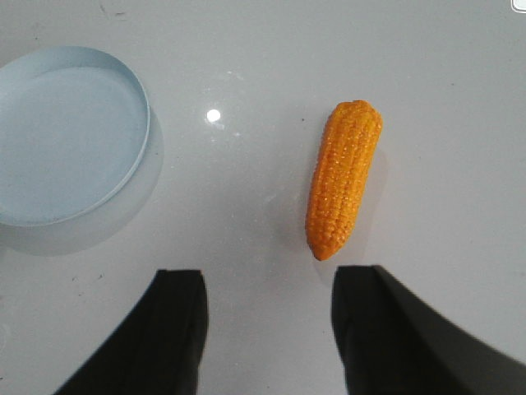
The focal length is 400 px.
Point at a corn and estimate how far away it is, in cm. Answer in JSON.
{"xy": [345, 176], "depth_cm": 31.5}
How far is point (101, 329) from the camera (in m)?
0.326
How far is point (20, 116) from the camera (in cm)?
40.2
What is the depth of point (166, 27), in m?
0.430
